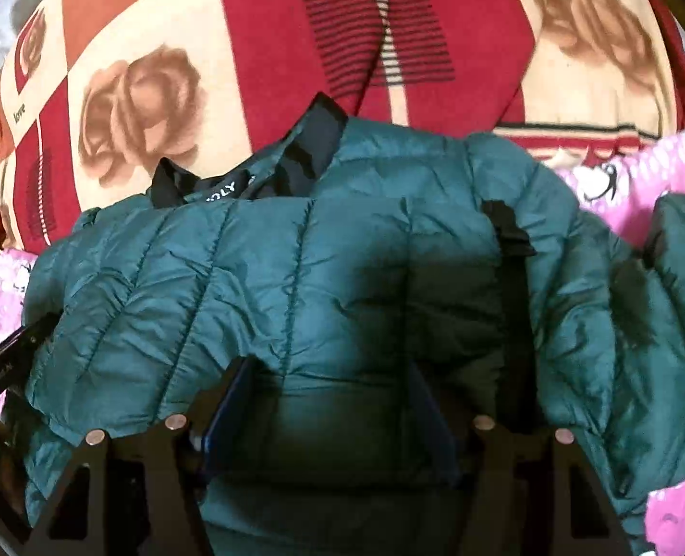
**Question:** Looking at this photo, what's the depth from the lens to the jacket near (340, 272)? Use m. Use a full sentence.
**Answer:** The z-distance from the camera to the jacket near (340, 272) is 0.121 m.

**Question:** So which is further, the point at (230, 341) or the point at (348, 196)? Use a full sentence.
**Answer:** Comparing the point at (348, 196) and the point at (230, 341), the more distant object is the point at (348, 196).

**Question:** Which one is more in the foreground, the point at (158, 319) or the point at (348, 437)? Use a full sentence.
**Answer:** From the camera's viewpoint, the closer of the point at (158, 319) and the point at (348, 437) is the point at (348, 437).

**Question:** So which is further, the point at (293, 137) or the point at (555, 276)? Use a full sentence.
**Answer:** Measured from the camera, the farther of the point at (293, 137) and the point at (555, 276) is the point at (293, 137).

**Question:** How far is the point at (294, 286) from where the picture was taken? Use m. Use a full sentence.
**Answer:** The camera is separated from the point at (294, 286) by 0.121 m.

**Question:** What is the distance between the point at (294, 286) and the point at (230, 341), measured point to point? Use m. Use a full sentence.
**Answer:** The actual distance between the point at (294, 286) and the point at (230, 341) is close to 0.035 m.

